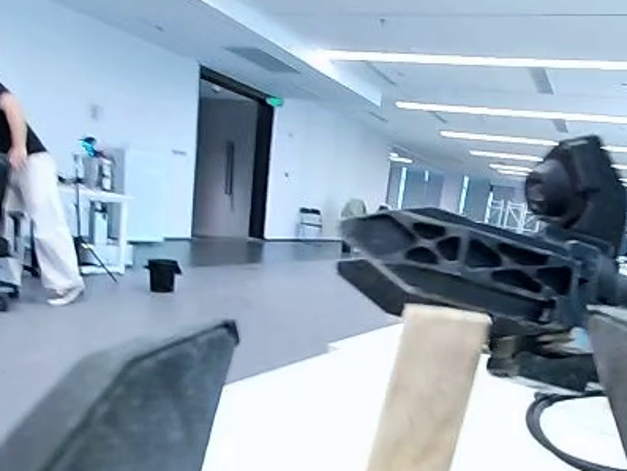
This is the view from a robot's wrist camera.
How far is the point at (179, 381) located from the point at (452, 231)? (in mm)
It comes to 96 millimeters.
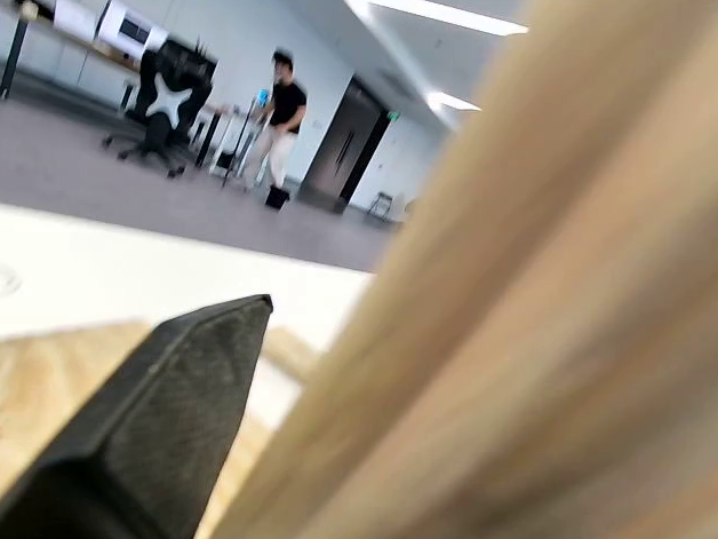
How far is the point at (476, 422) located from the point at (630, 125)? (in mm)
It comes to 59 millimeters.
